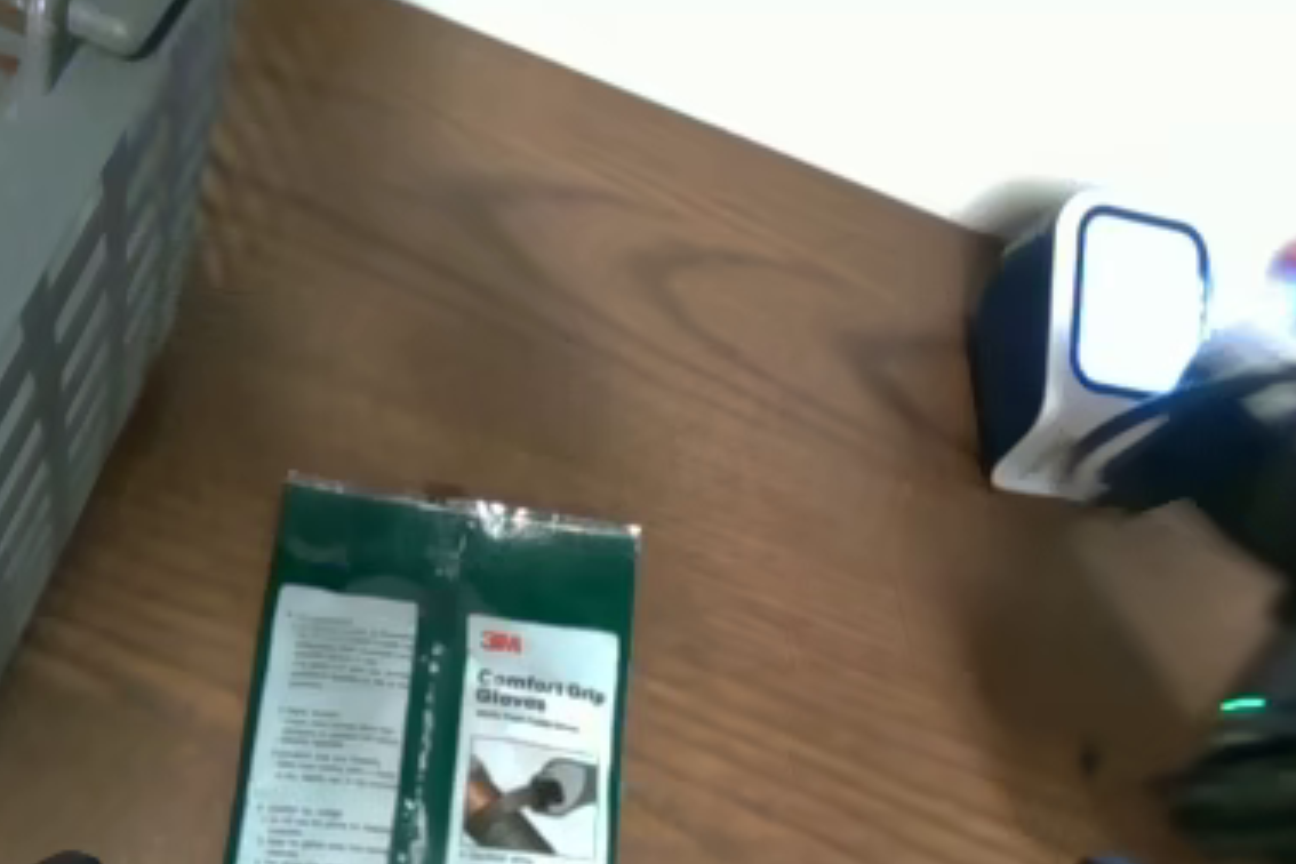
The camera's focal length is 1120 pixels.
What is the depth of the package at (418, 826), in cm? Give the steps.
Actual size ~ 13.5 cm
Edges: (239, 807), (610, 848)
Size in the image = sqrt((610 - 239)**2 + (848 - 807)**2) = 373 px
Distance = focal length * actual size / size in the image = 1120 * 13.5 / 373 = 40.5 cm
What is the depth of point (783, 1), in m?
0.494
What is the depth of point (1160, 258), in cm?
49.8
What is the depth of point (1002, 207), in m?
0.576
